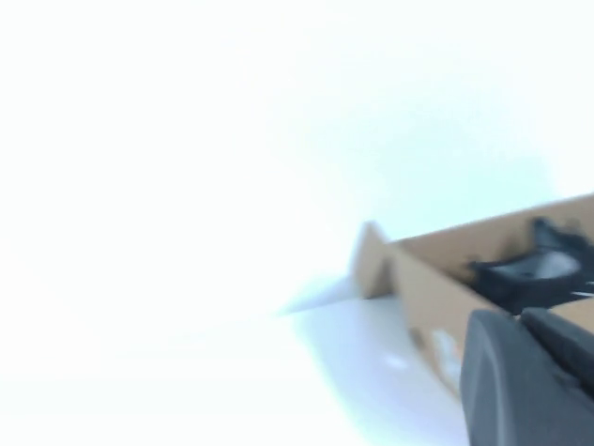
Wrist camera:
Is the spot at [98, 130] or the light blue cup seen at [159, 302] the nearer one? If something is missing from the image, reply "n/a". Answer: n/a
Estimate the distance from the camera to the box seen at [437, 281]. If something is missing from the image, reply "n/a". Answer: 482 millimetres.
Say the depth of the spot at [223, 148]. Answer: 686 millimetres.
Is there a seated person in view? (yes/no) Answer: No.
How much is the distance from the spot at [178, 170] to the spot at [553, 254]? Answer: 421 millimetres.
